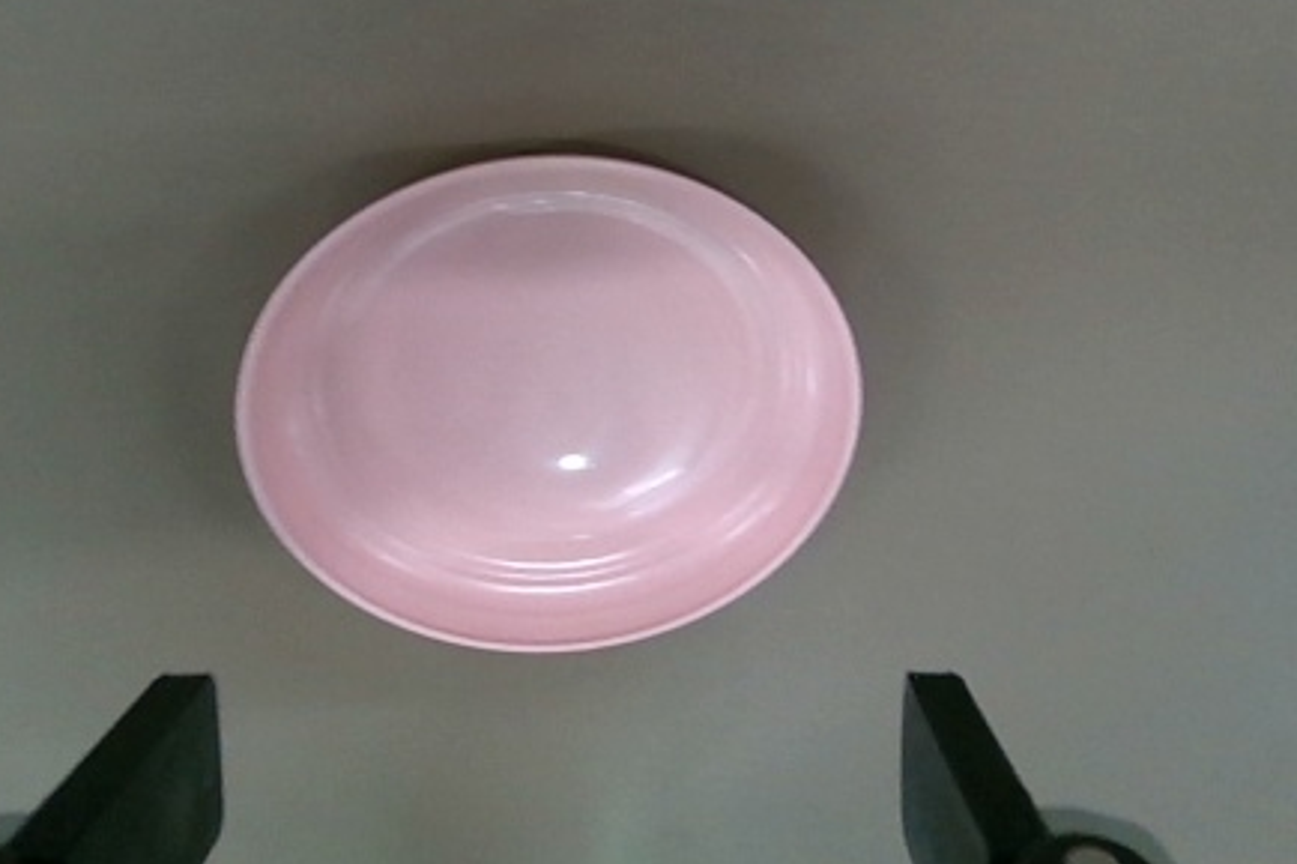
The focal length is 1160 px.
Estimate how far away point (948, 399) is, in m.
0.412
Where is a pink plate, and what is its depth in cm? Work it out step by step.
Position in the image: (551, 396)
Edges: (237, 403), (859, 403)
Span in pixels = 859 − 237 = 622 px
Physical span ≈ 19.6 cm
Distance from the camera = focal length × physical span / span in pixels = 1160 × 19.6 / 622 = 36.6 cm
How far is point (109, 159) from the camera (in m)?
0.337
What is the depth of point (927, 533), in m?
0.444
